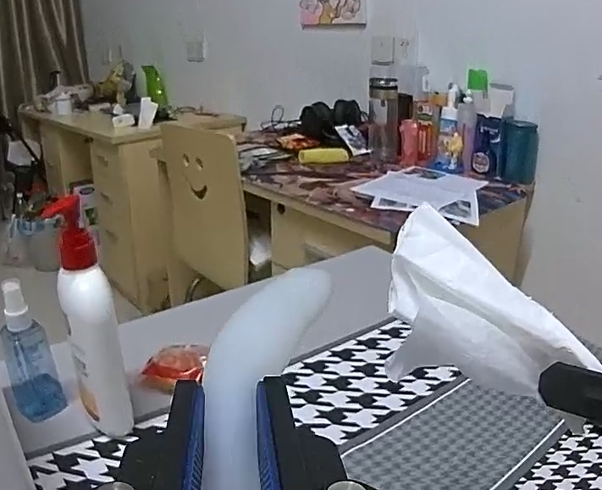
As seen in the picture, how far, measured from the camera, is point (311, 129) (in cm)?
148.2

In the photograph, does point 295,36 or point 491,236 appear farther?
point 295,36

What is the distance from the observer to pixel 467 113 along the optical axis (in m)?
1.240

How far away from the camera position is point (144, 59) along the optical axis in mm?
2687

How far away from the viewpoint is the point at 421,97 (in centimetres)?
135.7

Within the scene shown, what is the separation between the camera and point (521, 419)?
425 millimetres

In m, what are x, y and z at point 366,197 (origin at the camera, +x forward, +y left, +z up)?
(1.016, -0.128, 0.091)

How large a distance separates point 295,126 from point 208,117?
24.13 inches

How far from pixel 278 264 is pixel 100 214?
125.6 centimetres

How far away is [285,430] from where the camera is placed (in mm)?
96

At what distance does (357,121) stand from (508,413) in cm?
116.3

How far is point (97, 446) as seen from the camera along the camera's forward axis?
37.9cm

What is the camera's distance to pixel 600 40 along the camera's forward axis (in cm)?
98.3

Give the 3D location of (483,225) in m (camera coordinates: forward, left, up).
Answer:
(1.095, -0.401, 0.043)

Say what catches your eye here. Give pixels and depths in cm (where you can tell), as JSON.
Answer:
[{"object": "tissue", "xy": [457, 302], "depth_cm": 19.4}, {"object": "pale white foam strip", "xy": [262, 348], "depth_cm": 12.9}, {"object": "blue spray bottle", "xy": [30, 357], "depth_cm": 38.5}, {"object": "white pump bottle", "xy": [93, 340], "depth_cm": 35.6}, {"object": "red packet", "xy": [173, 365]}]

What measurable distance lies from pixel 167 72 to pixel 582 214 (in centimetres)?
210.5

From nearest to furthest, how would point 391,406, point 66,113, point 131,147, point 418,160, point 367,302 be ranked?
point 391,406 < point 367,302 < point 418,160 < point 131,147 < point 66,113

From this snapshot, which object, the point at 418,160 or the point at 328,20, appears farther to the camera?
the point at 328,20
